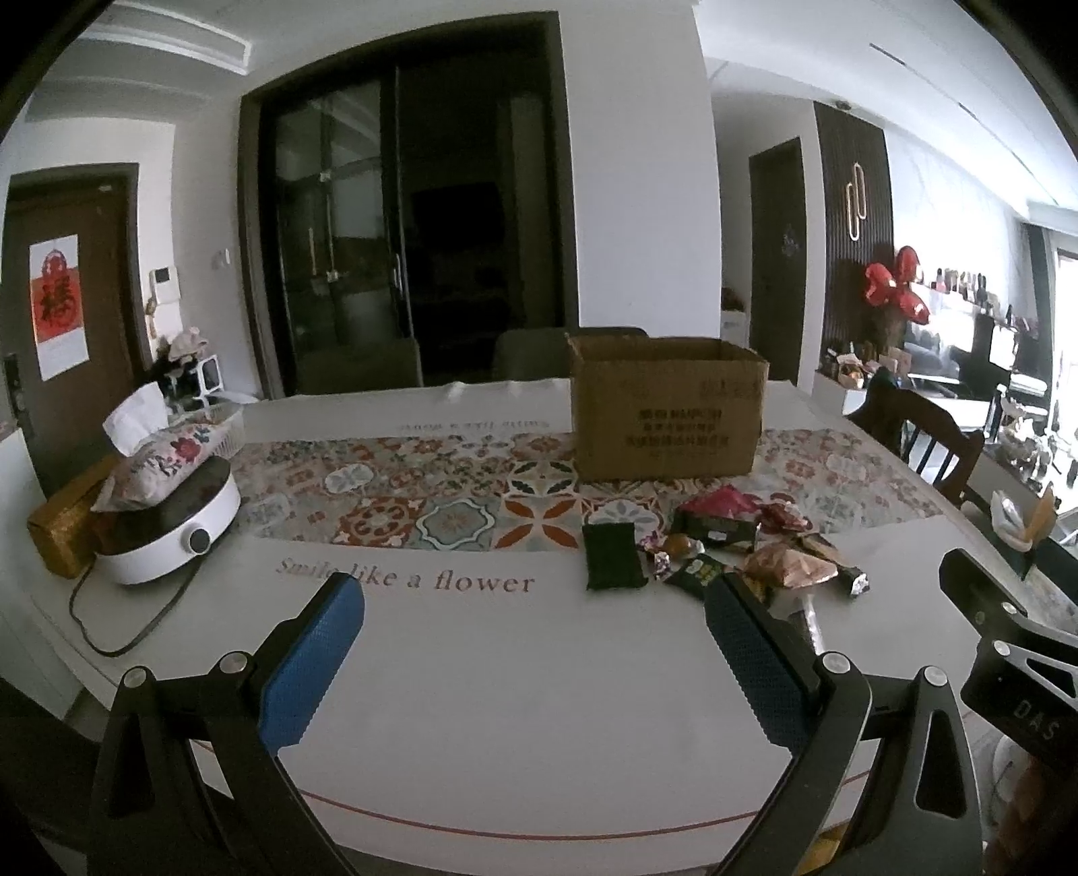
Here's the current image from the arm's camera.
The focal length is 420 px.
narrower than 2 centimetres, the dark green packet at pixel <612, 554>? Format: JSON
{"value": false}
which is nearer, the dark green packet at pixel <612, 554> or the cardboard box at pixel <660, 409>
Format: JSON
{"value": "dark green packet"}
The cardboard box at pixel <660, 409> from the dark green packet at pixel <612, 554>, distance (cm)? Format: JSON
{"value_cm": 18.1}
